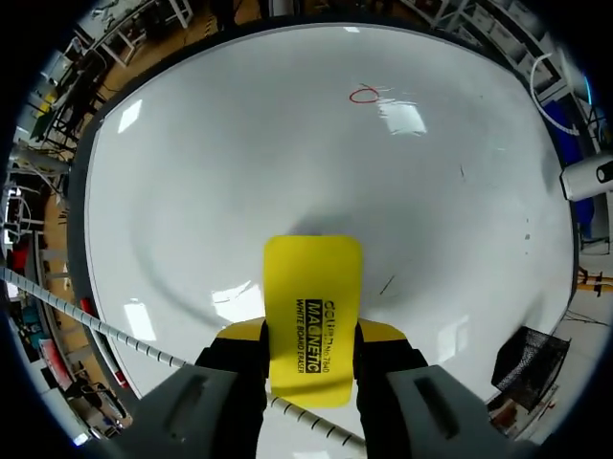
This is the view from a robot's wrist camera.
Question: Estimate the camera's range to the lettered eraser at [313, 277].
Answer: Around 9.2 centimetres

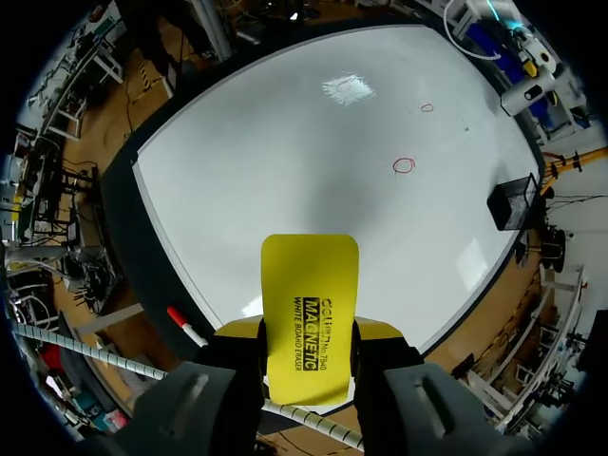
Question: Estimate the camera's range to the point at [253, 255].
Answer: Around 25.2 centimetres

